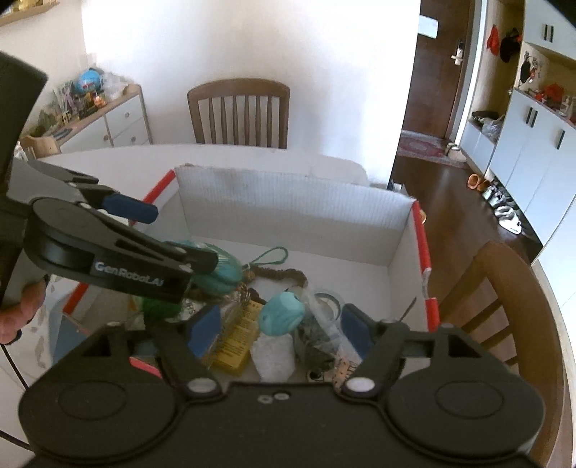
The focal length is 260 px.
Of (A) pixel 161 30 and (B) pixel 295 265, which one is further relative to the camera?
(A) pixel 161 30

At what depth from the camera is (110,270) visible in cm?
9.7

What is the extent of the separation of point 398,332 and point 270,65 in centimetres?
121.7

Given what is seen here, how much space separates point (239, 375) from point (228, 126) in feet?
3.841

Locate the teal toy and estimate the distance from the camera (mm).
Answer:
(282, 313), 200 mm

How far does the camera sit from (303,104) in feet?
3.617

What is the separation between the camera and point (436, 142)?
95.53 inches

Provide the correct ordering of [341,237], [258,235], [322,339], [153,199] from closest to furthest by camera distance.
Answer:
1. [322,339]
2. [153,199]
3. [341,237]
4. [258,235]

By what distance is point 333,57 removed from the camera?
3.004 feet

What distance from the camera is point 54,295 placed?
29.0 centimetres

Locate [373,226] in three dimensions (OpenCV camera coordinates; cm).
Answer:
(10.4, -2.3, 29.3)

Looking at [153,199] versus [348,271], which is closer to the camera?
[153,199]

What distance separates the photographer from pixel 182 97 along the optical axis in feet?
3.660

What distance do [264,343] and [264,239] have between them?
0.499 feet

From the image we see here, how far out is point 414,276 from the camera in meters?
0.218

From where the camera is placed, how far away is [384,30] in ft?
2.556

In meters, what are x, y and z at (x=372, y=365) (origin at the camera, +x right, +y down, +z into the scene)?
(0.025, 0.033, 0.065)

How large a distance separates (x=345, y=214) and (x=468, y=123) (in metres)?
2.834
